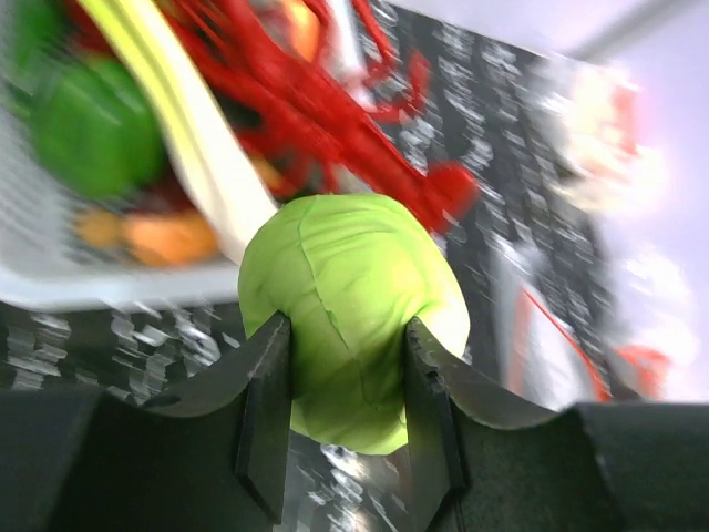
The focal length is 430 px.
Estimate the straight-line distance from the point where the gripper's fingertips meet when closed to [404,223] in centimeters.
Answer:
4.0

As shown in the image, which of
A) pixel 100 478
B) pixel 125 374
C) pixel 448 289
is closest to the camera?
pixel 100 478

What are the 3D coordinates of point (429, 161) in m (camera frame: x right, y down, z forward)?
(0.091, -0.136, 0.540)

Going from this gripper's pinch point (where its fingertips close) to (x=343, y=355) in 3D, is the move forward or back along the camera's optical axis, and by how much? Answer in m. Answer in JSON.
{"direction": "back", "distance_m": 0.020}

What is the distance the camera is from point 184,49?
0.887ft

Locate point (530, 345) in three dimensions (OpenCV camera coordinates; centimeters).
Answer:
(22.5, 9.7, 55.7)

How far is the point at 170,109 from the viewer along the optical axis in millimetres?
265

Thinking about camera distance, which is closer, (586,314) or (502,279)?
(502,279)

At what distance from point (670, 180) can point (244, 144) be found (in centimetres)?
70.2

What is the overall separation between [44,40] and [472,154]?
48.0cm

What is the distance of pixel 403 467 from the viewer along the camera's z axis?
41.3 cm

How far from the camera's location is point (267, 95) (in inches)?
11.06

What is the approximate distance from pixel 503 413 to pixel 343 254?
77 mm

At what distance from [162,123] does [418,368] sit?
0.822 ft

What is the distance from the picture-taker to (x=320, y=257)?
137 mm

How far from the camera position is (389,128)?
0.52 meters

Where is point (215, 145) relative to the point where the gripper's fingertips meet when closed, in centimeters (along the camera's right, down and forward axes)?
(-8.8, -9.9, 12.6)

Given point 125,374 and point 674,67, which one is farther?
point 674,67

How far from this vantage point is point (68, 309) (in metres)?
0.30

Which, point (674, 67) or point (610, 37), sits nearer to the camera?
point (674, 67)

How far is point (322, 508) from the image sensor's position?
36.2 centimetres

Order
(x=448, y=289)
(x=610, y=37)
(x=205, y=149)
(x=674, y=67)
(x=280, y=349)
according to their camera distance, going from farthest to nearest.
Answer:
(x=610, y=37) → (x=674, y=67) → (x=205, y=149) → (x=448, y=289) → (x=280, y=349)

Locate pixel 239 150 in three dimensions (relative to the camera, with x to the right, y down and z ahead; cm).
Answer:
(-7.8, -8.0, 28.8)

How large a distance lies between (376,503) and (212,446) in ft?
1.25

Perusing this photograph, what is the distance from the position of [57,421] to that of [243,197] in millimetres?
264

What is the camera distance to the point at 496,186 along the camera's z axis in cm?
60.2

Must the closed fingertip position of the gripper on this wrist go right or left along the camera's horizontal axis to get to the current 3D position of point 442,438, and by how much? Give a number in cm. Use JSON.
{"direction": "right", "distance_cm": 1.7}
